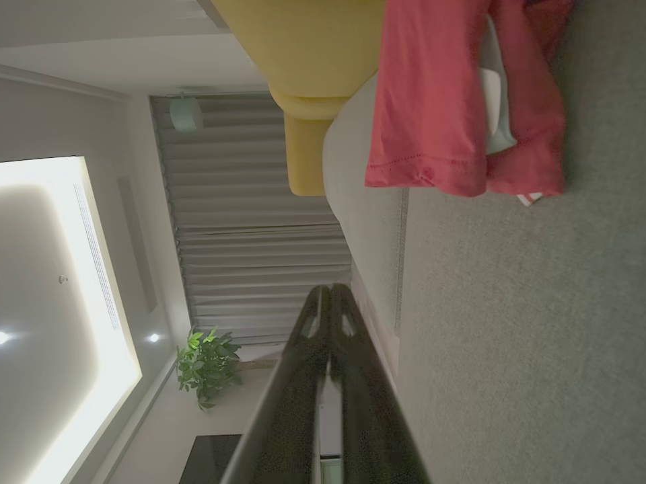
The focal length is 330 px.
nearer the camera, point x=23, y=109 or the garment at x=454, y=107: The garment at x=454, y=107
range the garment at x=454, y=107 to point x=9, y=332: 2.94 m
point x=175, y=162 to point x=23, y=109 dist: 1.46 m
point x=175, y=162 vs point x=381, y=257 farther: Point x=175, y=162
